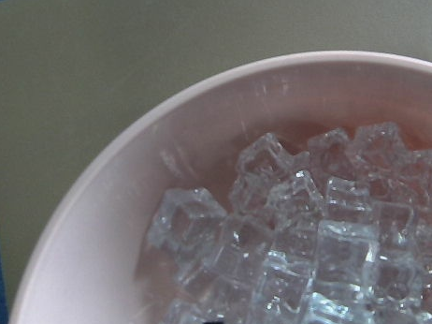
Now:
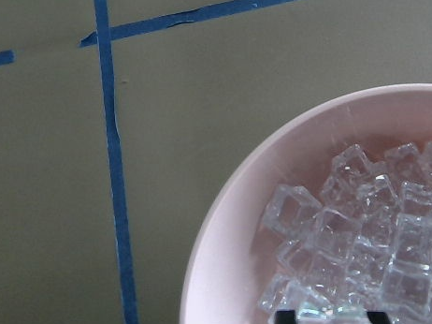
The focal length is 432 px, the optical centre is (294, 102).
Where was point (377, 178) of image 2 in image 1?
[297, 175]
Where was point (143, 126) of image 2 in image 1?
[12, 117]
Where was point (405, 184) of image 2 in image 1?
[330, 182]
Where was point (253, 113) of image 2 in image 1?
[151, 96]
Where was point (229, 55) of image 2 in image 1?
[119, 23]
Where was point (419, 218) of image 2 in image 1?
[346, 227]
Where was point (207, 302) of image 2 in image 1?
out of view
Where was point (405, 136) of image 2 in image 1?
[332, 120]
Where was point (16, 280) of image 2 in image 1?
out of view
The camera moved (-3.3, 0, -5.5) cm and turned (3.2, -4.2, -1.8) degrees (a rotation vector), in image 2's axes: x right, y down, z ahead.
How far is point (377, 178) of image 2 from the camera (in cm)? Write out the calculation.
Match in image 1: (297, 175)
Lens distortion: small
With the camera's turn undone = (297, 175) rotated by (-3.2, 4.2, 1.8) degrees = (326, 201)
Disparity in x = 326 - 377 = -51 px
Pixels from centre = 326 - 294 = 32 px
Depth = (focal length * move right - pixels from centre * move ahead) / disparity = (432 * (-3.3) - 32 * (-5.5)) / (-51) = (-1425.6 - (-176)) / (-51) = -1249.6 / (-51) = 24.5 cm
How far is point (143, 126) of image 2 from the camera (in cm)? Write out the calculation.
Match in image 1: (12, 117)
Lens distortion: small
With the camera's turn undone = (12, 117) rotated by (-3.2, 4.2, 1.8) degrees = (54, 132)
Disparity in x = 54 - 143 = -89 px
Pixels from centre = 54 - 294 = -240 px
Depth = (focal length * move right - pixels from centre * move ahead) / disparity = (432 * (-3.3) - (-240) * (-5.5)) / (-89) = (-1425.6 - 1320) / (-89) = -2745.6 / (-89) = 30.8 cm
